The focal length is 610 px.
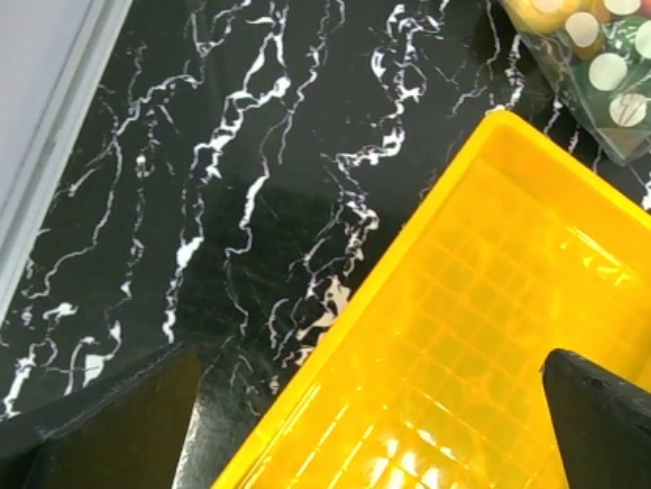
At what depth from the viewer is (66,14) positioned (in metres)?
0.521

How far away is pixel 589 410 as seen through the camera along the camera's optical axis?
0.118 metres

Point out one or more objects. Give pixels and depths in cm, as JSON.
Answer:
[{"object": "yellow tray", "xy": [626, 222], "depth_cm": 47.2}, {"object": "dotted bag", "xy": [642, 35], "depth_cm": 46.8}]

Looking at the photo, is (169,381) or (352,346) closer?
(169,381)

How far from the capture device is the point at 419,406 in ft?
1.544

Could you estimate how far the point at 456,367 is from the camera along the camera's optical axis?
481 millimetres

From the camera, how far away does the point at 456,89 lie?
548 mm

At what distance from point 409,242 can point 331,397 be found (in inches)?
5.30

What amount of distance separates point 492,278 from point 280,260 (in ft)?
0.580

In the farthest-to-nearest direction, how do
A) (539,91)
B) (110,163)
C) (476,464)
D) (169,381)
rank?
(539,91), (110,163), (476,464), (169,381)

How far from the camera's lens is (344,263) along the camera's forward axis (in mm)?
499

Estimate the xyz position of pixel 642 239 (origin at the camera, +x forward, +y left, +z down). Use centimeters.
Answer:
(47.5, -25.8, -0.4)

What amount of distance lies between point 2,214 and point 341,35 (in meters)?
0.315

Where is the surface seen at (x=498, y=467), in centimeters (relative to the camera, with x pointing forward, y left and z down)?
(46.2, -13.7, 17.7)

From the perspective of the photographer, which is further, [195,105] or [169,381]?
[195,105]

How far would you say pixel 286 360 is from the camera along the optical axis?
1.557 feet

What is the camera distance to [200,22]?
54.5 centimetres

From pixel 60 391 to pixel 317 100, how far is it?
0.308 meters
